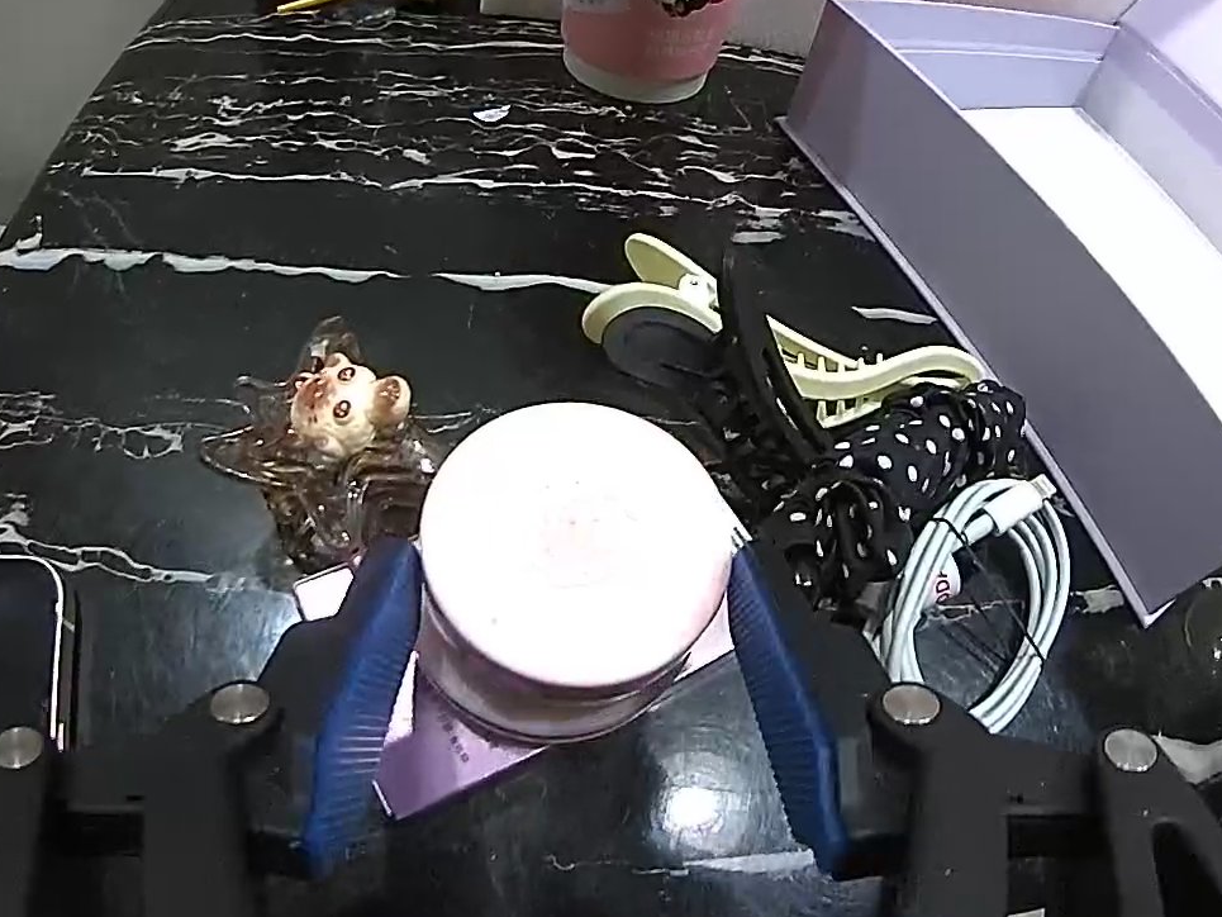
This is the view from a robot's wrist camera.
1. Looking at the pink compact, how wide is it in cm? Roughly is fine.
5 cm
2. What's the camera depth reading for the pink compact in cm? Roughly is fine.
12 cm
